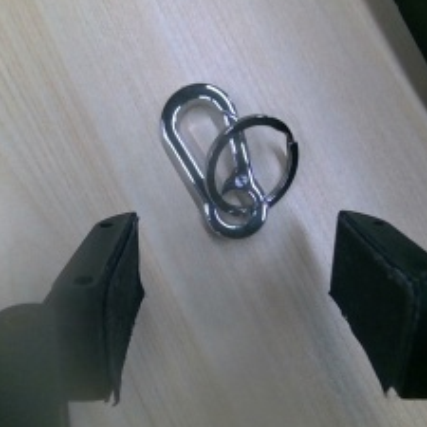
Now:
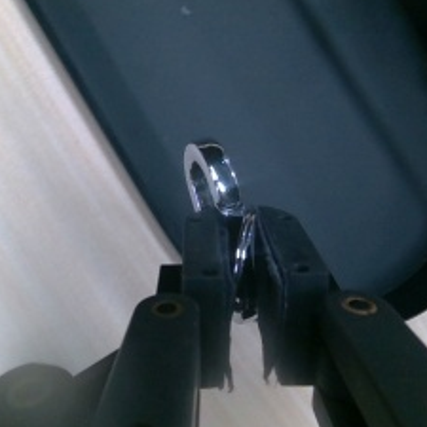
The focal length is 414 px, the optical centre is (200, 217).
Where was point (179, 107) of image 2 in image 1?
out of view
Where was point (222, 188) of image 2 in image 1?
moved
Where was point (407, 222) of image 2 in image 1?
out of view
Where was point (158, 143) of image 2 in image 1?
out of view
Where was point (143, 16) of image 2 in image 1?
out of view
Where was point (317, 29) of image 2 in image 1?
out of view
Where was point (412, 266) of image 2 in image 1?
out of view
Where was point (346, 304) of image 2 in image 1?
on the gripper
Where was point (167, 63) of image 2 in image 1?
out of view
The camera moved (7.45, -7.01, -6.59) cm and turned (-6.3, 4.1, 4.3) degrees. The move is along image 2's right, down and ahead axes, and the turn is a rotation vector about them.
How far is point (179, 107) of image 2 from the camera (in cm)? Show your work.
Same point in image 1: out of view, so can't triangulate
Estimated depth ≈ 19.1 cm
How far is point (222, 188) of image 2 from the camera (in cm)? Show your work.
Same point in image 1: it moved, so can't triangulate
Estimated depth ≈ 10.8 cm
